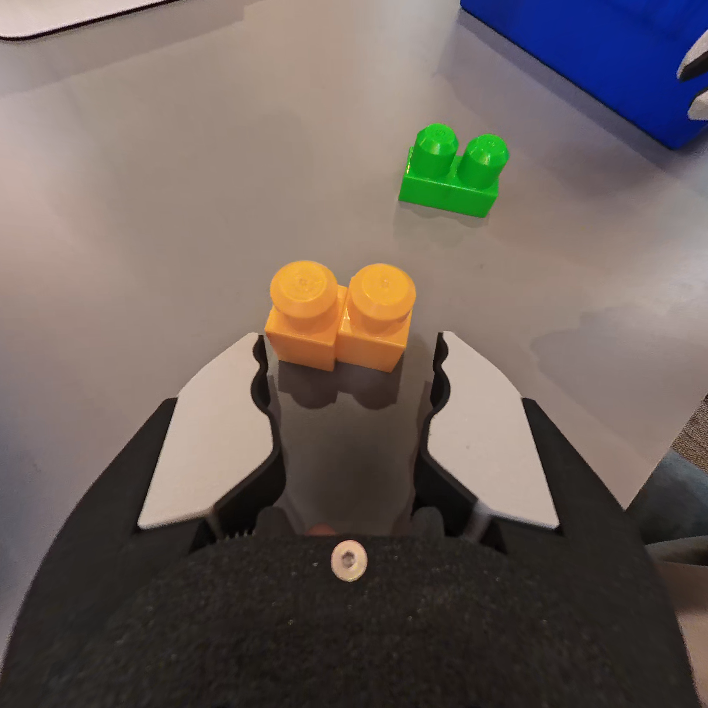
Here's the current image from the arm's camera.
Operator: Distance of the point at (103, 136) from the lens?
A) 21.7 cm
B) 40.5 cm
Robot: A) 21.7 cm
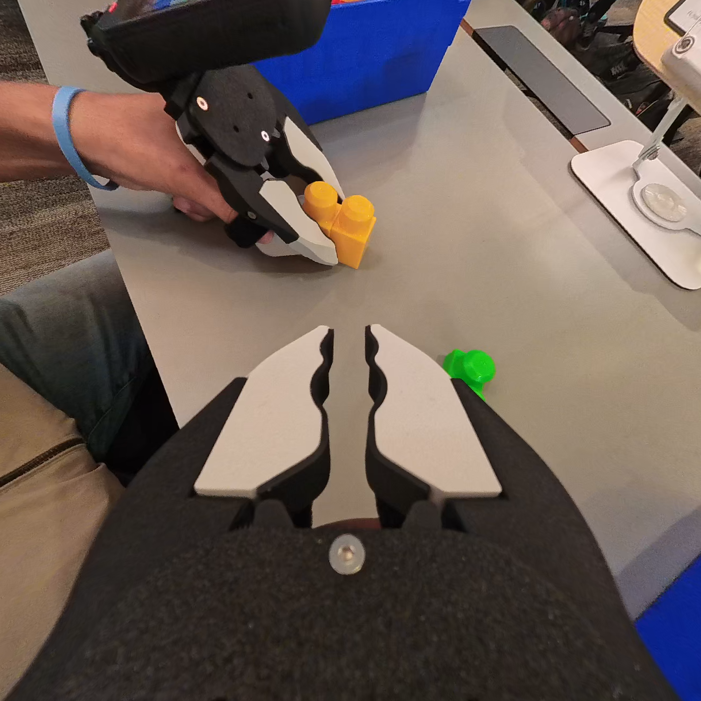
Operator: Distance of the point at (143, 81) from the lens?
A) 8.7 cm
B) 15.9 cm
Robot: B) 15.9 cm
